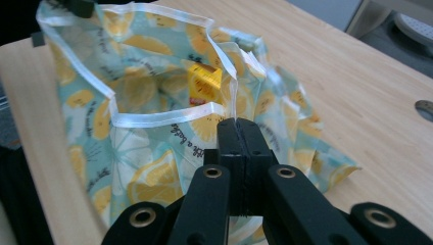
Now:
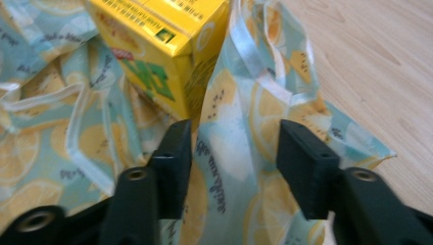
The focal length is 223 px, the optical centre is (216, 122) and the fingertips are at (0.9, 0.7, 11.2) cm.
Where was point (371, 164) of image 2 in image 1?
[345, 172]
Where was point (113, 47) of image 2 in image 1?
[193, 97]
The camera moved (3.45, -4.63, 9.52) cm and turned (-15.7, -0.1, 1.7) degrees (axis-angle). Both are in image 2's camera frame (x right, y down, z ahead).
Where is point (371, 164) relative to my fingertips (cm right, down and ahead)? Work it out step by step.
Same point in image 1: (345, 172)
Lens distortion: small
Without the rotation = (345, 172) rotated by (15.7, 0.1, -1.7) degrees = (343, 106)
Disparity in y = 106 − 164 = -58 px
Pixels from centre = 106 − 122 = -16 px
Depth = (focal length × move down − pixels from centre × move ahead) / disparity = (223 × (-4.63) − (-16) × 9.52) / (-58) = (-1032.49 − (-152.32)) / (-58) = -880.17 / (-58) = 15.2 cm
Right of the camera = (x − centre x) × depth / focal length = (371 − 216) × 15.2 / 223 = 10.6 cm
Down from the camera = (y − centre y) × depth / focal length = (164 − 122) × 15.2 / 223 = 2.9 cm
Offset = (right, down, depth) − fingertips = (10.6, 2.9, 15.2) − (0.9, 0.7, 11.2) = (9.7, 2.2, 4.0) cm
Would the fingertips close on that exact spot? no
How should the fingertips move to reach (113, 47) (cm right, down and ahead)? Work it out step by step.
Same point in image 1: (193, 97)
Lens distortion: small
Without the rotation = (193, 97) rotated by (15.7, 0.1, -1.7) degrees = (190, 32)
Disparity in x = 190 − 113 = 77 px
Pixels from centre = 190 − 216 = -26 px
Depth = (focal length × move right − pixels from centre × move ahead) / disparity = (223 × 3.45 − (-26) × 9.52) / 77 = (769.35 − (-247.52)) / 77 = 1016.87 / 77 = 13.2 cm
Right of the camera = (x − centre x) × depth / focal length = (113 − 216) × 13.2 / 223 = -6.1 cm
Down from the camera = (y − centre y) × depth / focal length = (47 − 122) × 13.2 / 223 = -4.4 cm
Offset = (right, down, depth) − fingertips = (-6.1, -4.4, 13.2) − (0.9, 0.7, 11.2) = (-7.0, -5.1, 2.0) cm
Would the fingertips close on that exact spot? no
